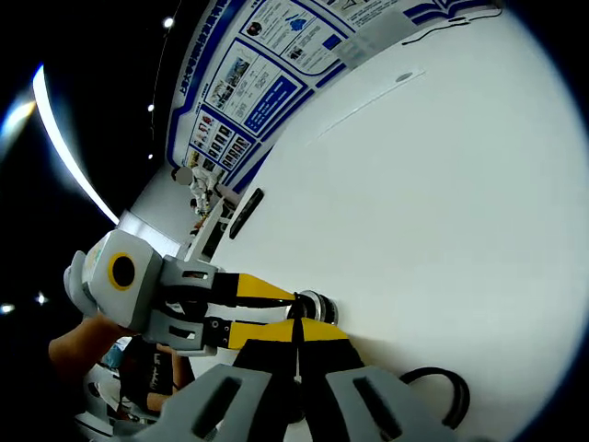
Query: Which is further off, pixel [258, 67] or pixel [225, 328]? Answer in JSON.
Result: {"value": "pixel [258, 67]"}
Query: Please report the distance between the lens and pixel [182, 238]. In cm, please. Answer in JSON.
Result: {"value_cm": 363.2}
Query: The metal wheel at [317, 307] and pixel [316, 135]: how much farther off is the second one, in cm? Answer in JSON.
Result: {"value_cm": 31.1}
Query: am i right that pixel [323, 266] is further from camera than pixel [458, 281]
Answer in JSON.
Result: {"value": true}
